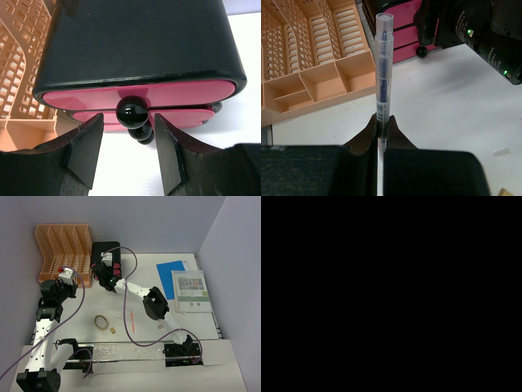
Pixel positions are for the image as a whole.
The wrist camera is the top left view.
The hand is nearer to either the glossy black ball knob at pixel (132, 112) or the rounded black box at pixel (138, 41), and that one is the glossy black ball knob.
